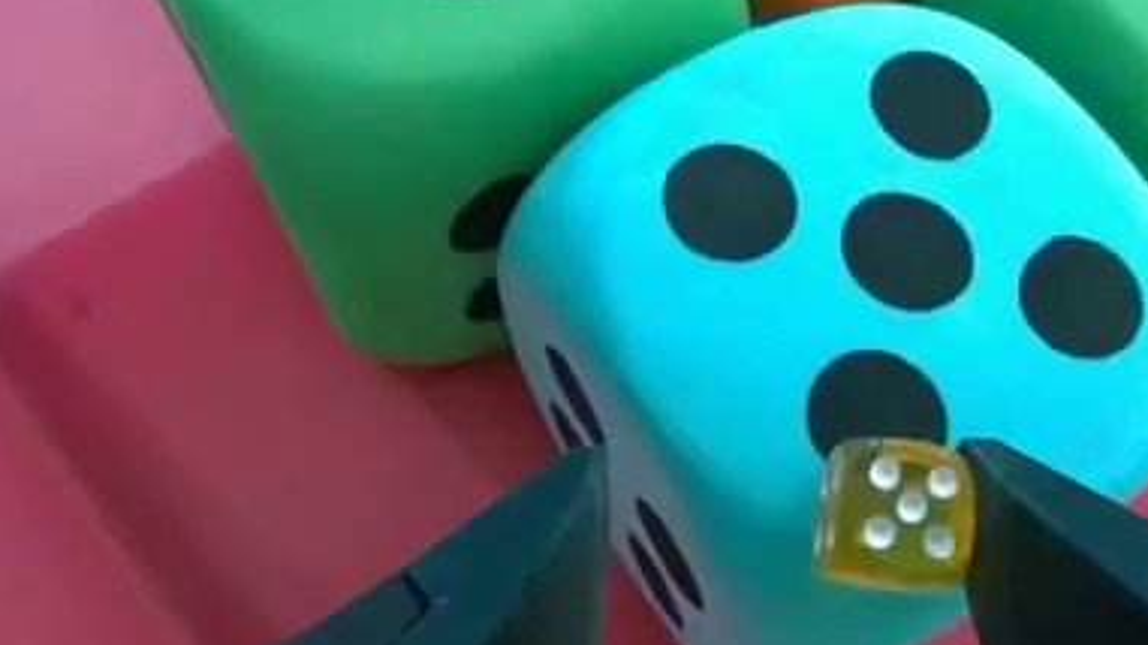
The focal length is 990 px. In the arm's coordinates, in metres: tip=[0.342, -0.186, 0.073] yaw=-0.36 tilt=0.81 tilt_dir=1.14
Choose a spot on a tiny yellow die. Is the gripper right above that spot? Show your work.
Tiny yellow die: at (896, 519)
Where the gripper would land: (803, 500)
Offset right in the picture ≈ 0.008 m
Offset up in the picture ≈ -0.004 m
Picture right, in the arm's axes = (cos(yaw), sin(yaw)) = (cos(-0.36), sin(-0.36)) = (0.936, -0.352)
Picture up, in the arm's axes = (-sin(yaw), cos(yaw)) = (0.352, 0.936)
Move = offset right × picture right + offset up × picture up = 0.008 × (0.936, -0.352) + (-0.004) × (0.352, 0.936) = (0.006, -0.007) m
Target = tip + move = (0.342, -0.186) + (0.006, -0.007) = (0.348, -0.193) m
Distance to move = √(0.006² + (-0.007)²) = 0.009 m
Lined up (within 0.02 m)? 0.009 < 0.02, so yes
